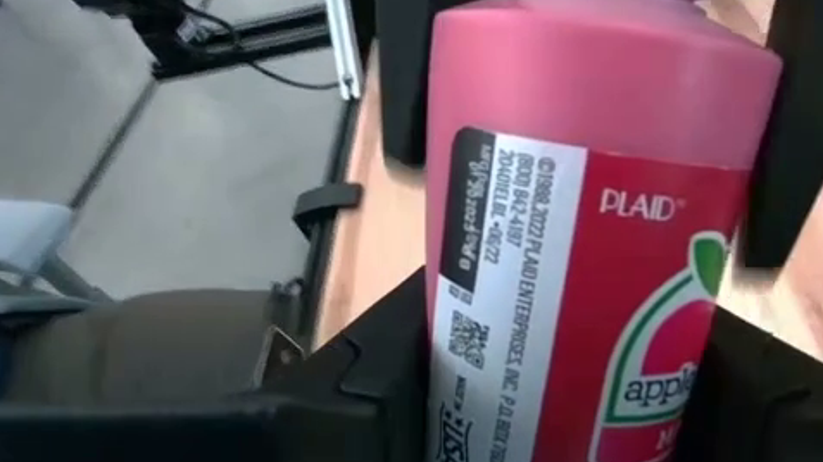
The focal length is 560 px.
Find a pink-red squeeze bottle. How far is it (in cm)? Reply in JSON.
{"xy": [599, 93], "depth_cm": 6.2}
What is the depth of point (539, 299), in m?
0.068
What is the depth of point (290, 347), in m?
0.363
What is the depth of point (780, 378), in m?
0.064
